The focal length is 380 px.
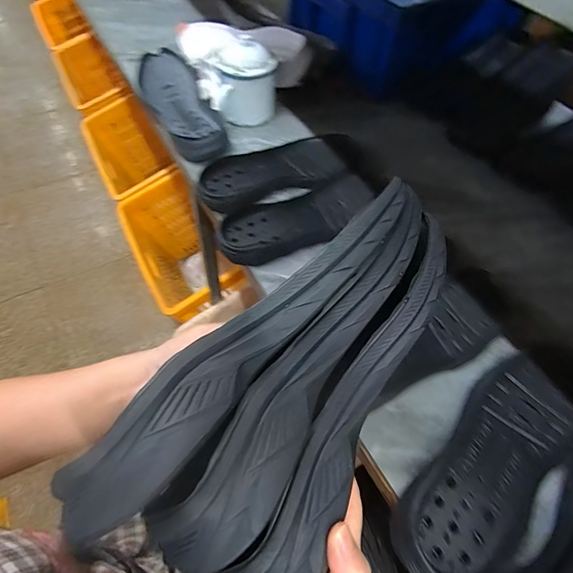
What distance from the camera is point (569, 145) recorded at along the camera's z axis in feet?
2.13

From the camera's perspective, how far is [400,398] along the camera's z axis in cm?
44.3

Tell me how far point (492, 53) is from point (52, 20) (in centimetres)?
216.1

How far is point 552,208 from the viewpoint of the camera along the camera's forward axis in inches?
25.03

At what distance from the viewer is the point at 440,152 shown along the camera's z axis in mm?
695

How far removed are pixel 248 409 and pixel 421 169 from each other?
591 mm

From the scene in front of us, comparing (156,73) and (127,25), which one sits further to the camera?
(127,25)

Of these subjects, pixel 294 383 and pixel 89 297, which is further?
pixel 89 297

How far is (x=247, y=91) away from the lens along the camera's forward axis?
65.6 cm

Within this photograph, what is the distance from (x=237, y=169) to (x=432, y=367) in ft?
1.36

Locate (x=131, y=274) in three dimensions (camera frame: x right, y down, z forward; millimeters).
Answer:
(-668, -51, 1641)

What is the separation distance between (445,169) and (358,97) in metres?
0.22

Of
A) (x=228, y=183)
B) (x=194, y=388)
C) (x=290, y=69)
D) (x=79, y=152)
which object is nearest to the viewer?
(x=194, y=388)

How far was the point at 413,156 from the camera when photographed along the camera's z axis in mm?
684

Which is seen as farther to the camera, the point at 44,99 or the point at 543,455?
the point at 44,99

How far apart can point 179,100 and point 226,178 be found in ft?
0.83

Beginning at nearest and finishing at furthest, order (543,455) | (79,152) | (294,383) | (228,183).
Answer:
(294,383) < (543,455) < (228,183) < (79,152)

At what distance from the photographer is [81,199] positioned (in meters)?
1.84

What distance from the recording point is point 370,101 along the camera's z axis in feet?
2.41

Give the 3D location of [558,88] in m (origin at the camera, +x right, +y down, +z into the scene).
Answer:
(0.504, -0.366, 0.702)

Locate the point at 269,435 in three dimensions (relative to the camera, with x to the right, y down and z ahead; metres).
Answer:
(-0.010, 0.086, 0.218)

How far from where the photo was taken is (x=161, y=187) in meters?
1.25

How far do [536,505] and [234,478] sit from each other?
34.2cm
